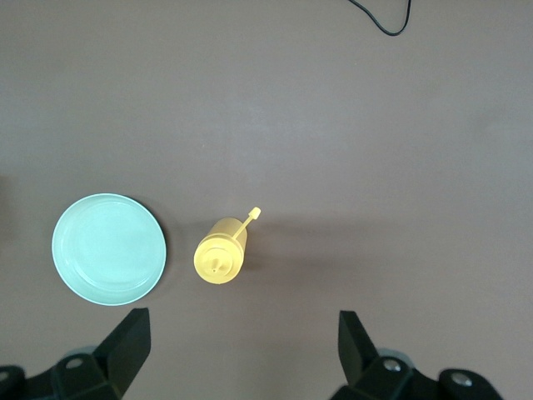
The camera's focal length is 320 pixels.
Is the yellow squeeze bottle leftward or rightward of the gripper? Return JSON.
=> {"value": "left"}
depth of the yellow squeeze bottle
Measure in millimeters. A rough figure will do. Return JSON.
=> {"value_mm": 409}
